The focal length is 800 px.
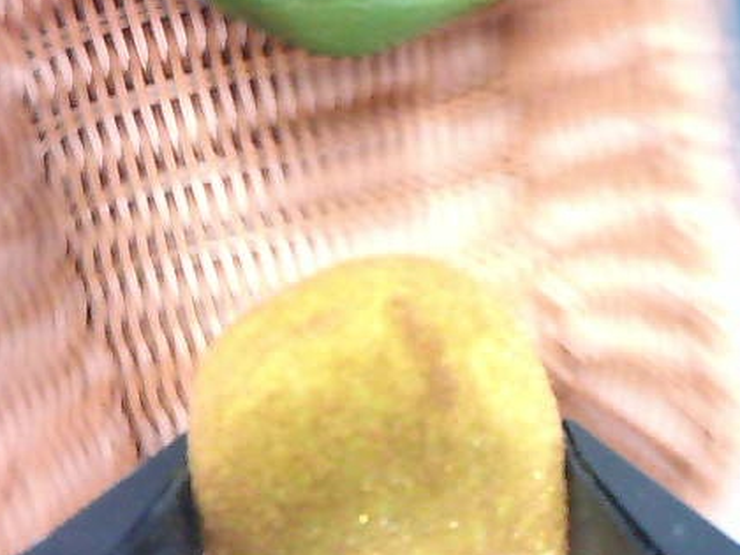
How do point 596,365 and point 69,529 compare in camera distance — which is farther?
point 596,365

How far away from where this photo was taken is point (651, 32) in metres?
0.178

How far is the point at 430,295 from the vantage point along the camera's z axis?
0.105 m

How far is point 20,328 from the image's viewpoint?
212 mm

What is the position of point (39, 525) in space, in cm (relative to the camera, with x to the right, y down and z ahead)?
(-8.3, 6.2, 20.5)

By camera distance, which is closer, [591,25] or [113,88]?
[591,25]

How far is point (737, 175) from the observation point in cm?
25.2

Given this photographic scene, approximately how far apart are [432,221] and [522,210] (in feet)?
0.089

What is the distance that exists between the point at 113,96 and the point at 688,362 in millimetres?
169

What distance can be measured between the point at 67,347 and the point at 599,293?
0.488 ft

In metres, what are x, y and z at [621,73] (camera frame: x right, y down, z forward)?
(0.059, -0.048, 0.187)

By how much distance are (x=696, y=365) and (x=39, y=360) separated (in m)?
0.169

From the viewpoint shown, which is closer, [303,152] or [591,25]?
[591,25]

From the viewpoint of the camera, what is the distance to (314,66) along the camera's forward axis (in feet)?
0.749

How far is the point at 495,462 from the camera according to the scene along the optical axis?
0.100m

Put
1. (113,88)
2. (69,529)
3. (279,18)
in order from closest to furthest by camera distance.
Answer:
(69,529) → (279,18) → (113,88)

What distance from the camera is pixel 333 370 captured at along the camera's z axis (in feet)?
0.324

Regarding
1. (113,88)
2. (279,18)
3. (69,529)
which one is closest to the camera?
(69,529)

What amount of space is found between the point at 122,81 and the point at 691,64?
14.9 centimetres

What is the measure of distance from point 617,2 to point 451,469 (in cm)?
12.9

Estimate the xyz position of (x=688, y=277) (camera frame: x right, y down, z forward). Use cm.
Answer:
(7.6, 0.0, 18.9)

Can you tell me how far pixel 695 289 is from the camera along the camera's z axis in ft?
0.618

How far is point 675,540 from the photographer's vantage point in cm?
8.7
